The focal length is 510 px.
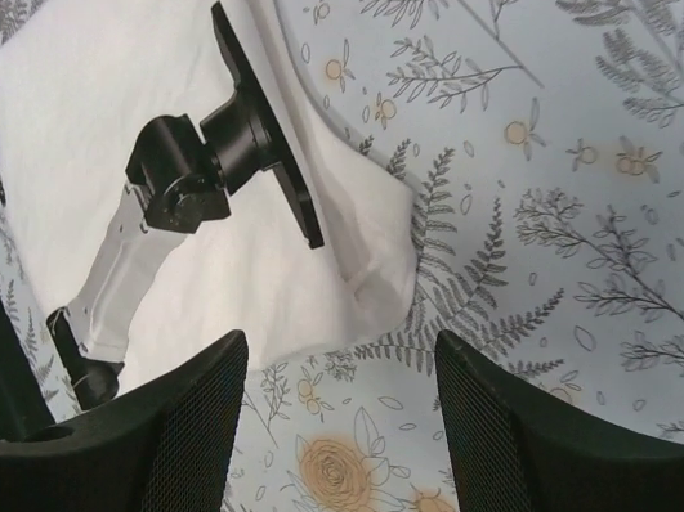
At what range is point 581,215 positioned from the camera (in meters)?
0.19

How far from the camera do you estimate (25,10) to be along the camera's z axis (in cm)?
34.7

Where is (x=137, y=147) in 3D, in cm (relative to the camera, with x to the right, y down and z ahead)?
(-10.5, -5.6, 26.2)

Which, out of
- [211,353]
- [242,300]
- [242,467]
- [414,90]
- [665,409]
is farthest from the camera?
[242,467]

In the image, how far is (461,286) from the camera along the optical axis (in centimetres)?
21.4

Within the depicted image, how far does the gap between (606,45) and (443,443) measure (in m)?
0.17

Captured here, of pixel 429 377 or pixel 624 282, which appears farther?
pixel 429 377

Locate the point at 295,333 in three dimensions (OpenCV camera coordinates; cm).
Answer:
(-2.0, 3.4, 21.8)

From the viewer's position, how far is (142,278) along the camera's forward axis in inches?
10.60

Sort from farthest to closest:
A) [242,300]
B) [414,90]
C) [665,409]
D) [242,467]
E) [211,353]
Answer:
[242,467] > [242,300] > [414,90] > [665,409] > [211,353]

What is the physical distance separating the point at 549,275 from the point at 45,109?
0.28 metres

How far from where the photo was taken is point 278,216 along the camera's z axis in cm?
22.0

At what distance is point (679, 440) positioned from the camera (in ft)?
0.58

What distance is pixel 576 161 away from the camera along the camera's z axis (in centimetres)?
18.6

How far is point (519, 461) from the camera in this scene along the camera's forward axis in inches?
2.97

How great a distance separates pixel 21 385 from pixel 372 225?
362 millimetres

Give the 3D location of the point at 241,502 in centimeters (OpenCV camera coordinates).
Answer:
(-6.1, 14.9, 29.8)

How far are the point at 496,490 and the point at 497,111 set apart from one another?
152 mm

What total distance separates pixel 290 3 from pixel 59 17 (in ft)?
0.45

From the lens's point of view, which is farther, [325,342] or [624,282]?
[325,342]

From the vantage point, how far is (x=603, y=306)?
18.6 cm

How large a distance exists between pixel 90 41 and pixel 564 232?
258mm

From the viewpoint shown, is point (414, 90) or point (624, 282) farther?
point (414, 90)
